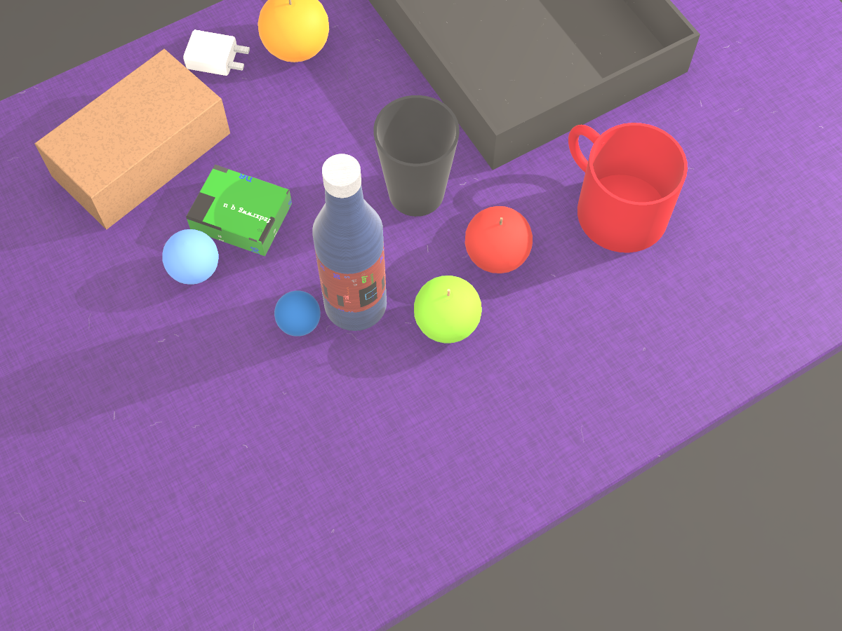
**Question:** Which sits closer to the camera, the bottle at (349, 249) or the mug at (629, 176), in this frame?
**Answer:** bottle

**Question:** To pick up the ball at (190, 256), how wide is it across (mm)? No need to be exact.
**Answer:** 51

**Question:** Planning a pinch grasp on the box at (239, 209): how wide is it (mm)? No need to be exact.
**Answer:** 85

